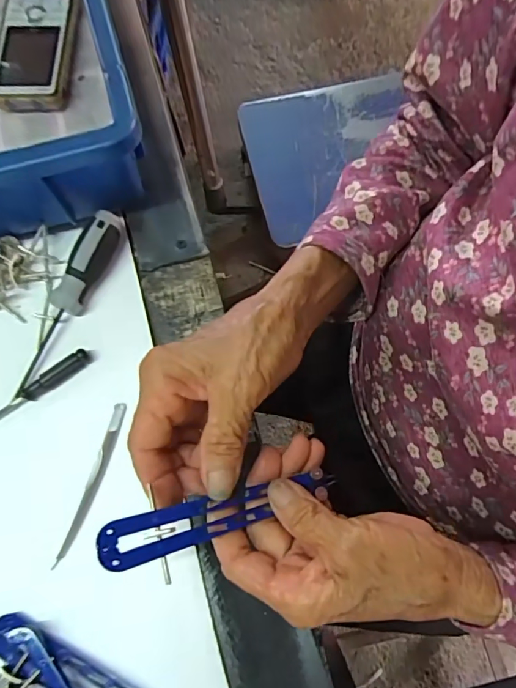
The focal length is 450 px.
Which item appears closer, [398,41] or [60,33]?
[60,33]

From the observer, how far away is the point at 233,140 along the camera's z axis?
1369 millimetres

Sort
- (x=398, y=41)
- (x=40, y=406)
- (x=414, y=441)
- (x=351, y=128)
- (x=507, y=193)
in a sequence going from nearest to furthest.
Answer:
(x=507, y=193), (x=414, y=441), (x=40, y=406), (x=351, y=128), (x=398, y=41)

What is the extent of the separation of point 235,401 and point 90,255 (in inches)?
7.41

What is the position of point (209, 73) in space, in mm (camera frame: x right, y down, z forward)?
(-123, -749, 1453)

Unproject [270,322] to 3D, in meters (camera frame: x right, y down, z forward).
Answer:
(0.008, -0.006, 0.225)

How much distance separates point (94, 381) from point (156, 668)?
0.617ft

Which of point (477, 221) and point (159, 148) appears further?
point (159, 148)

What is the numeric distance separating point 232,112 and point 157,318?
122.3 centimetres

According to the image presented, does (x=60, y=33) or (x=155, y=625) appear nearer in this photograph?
(x=155, y=625)

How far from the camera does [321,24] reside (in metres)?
1.515

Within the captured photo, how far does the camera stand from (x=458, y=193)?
0.261m

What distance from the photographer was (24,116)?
0.415m

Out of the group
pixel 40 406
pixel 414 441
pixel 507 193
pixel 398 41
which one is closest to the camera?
pixel 507 193

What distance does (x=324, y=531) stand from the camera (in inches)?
7.77

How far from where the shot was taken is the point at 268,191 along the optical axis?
1.065m

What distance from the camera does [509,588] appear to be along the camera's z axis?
7.30 inches

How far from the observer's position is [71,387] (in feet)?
1.070

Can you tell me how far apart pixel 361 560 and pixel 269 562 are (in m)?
0.047

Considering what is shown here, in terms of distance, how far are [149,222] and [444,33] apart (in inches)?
8.95

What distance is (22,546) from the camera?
283 mm

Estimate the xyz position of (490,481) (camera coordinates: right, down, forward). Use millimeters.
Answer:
(138, 84, 244)

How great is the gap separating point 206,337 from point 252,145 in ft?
3.247
